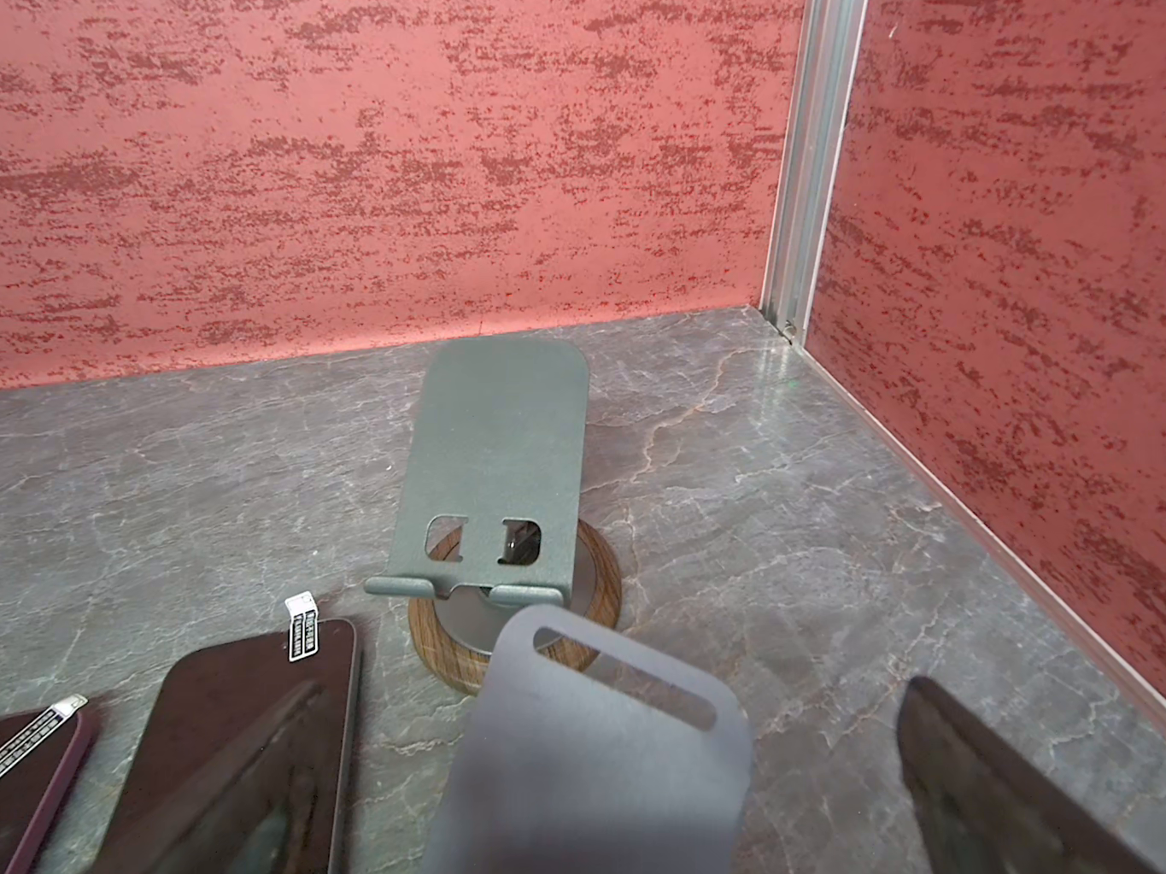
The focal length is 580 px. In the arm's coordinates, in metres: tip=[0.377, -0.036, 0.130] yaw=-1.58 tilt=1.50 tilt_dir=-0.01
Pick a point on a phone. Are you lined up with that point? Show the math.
Phone: at (219, 689)
Where the gripper would land if lowered vertically: (604, 827)
Error right in the image ≈ -0.146 m
Error up in the image ≈ 0.079 m
Image right, in the arm's axes = (cos(yaw), sin(yaw)) = (cos(-1.58), sin(-1.58)) = (-0.009, -1.000)
Image up, in the arm's axes = (-sin(yaw), cos(yaw)) = (1.000, -0.009)
Move = error right × image right + error up × image up = -0.146 × (-0.009, -1.000) + 0.079 × (1.000, -0.009) = (0.080, 0.145) m
New position = tip + move = (0.377, -0.036) + (0.080, 0.145) = (0.457, 0.109) m
Distance to move = √(0.080² + 0.145²) = 0.166 m
Lined up (within 0.02 m)? 0.166 ≥ 0.02, so no
